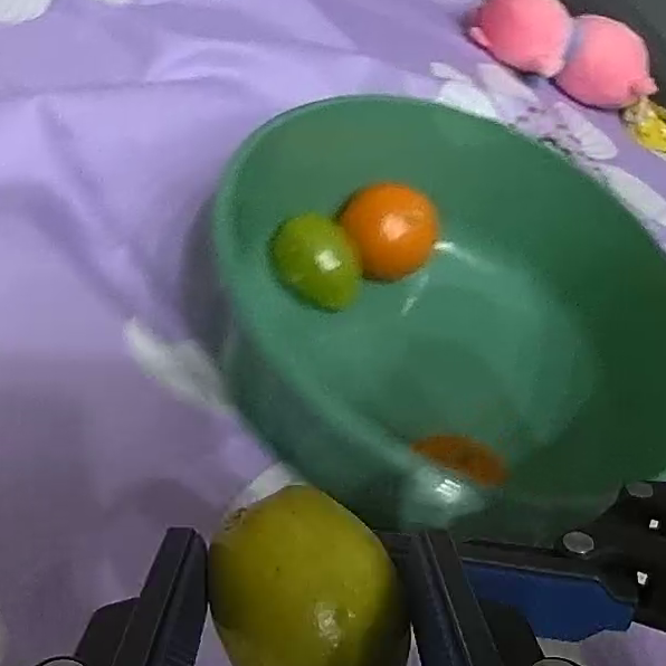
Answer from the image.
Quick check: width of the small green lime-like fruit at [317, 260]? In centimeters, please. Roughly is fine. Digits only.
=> 4
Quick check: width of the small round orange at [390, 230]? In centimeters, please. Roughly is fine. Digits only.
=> 4
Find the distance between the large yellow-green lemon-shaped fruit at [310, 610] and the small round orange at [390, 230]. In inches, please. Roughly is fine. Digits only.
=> 9
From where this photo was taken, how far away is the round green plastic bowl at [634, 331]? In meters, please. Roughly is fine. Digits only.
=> 0.29
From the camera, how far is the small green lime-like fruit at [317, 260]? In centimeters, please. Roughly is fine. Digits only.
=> 29
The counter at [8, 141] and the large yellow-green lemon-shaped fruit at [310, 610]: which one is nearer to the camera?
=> large yellow-green lemon-shaped fruit
